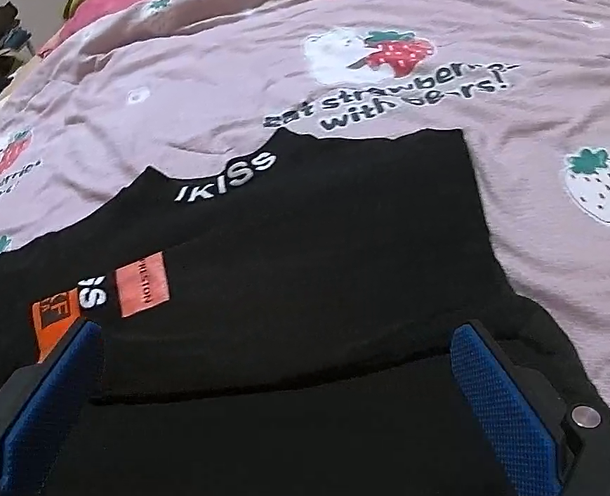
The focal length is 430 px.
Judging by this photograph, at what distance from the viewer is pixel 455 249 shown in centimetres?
24.6

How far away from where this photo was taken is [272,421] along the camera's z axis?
0.714 ft

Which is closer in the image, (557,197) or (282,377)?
(282,377)

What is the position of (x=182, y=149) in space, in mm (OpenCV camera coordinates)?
(-125, -99, 421)

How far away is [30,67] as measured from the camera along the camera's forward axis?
0.970 metres

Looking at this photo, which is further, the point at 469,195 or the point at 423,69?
the point at 423,69

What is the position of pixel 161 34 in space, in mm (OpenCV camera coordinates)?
(-235, -350, 621)

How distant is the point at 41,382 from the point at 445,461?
0.172 m

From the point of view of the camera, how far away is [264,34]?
54.1cm

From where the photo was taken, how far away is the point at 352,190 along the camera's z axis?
305mm

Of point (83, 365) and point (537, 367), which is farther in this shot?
point (537, 367)

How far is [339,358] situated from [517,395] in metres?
0.153

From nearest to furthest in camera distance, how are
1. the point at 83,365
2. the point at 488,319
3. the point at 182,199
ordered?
the point at 83,365
the point at 488,319
the point at 182,199

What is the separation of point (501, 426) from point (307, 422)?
5.63 inches

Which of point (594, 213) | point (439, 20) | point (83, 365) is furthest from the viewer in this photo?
point (439, 20)

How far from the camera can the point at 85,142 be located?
0.476 meters

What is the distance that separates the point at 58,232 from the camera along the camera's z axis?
0.369 m

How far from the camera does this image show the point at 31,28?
2.168m

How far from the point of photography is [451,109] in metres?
0.345

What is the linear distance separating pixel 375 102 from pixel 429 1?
0.245 meters

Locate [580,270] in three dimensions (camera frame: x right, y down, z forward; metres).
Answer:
(0.166, 0.017, 0.222)

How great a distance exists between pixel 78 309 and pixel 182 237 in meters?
0.101

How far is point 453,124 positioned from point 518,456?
1.003 ft
